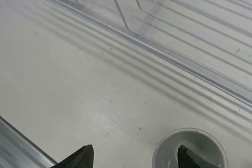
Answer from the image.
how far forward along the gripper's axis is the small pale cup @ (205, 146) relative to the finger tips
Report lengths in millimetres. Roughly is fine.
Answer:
Something like 33 millimetres.
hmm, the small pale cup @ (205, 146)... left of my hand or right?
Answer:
Easy: right.
